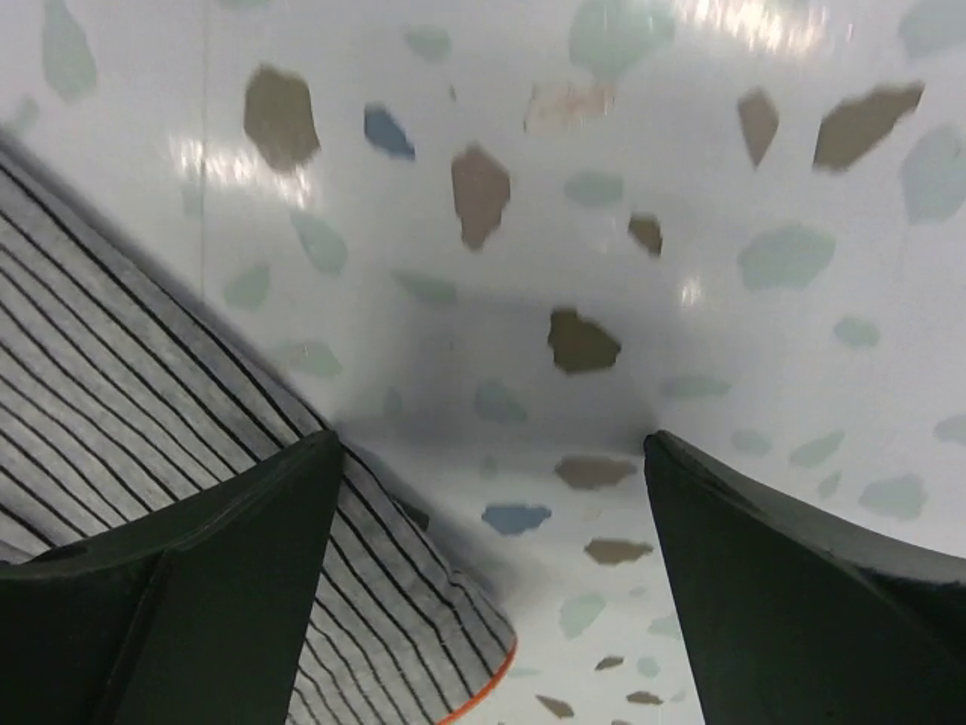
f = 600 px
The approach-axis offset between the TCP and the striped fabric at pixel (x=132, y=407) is 0.2 inches.
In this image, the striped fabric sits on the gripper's left.
